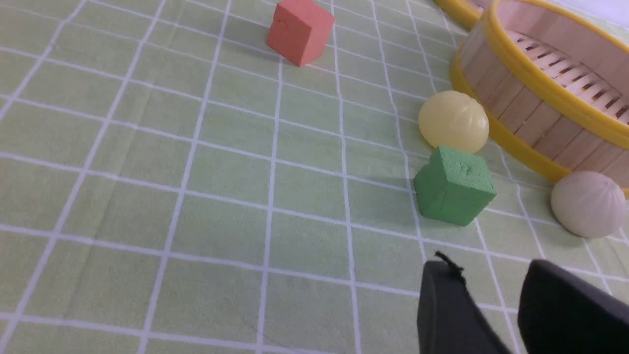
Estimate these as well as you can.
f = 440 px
Estimate the green cube's real width, not how big it looks in the image. Give it in centimetres. 5.1 centimeters
How far does the camera sit from the green cube? Give it in centimetres. 26.0 centimeters
